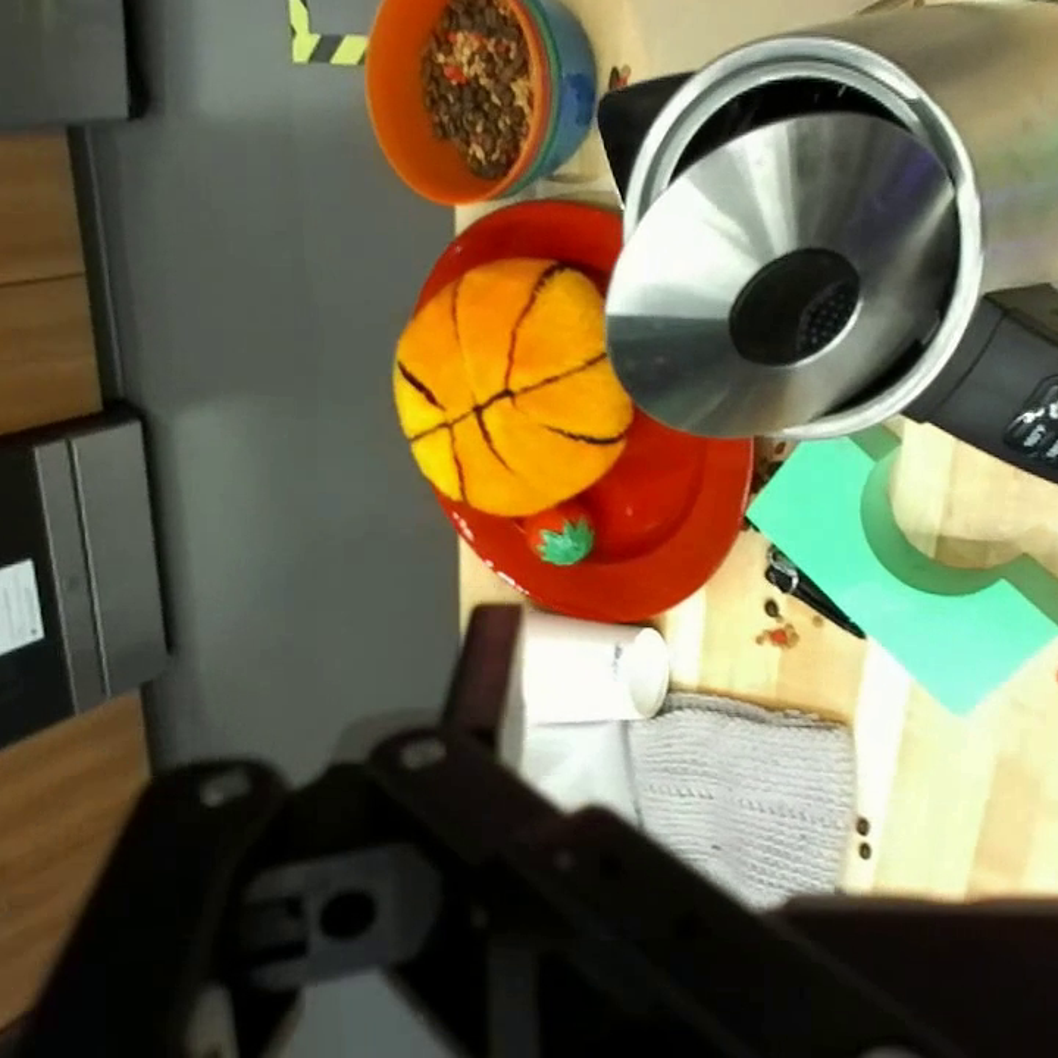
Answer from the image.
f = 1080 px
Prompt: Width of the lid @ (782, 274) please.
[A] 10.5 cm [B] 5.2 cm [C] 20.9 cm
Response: [A]

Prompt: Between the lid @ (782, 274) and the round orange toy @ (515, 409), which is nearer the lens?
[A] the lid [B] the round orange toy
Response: [A]

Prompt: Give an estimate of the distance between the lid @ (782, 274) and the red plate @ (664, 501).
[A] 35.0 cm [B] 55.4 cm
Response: [A]

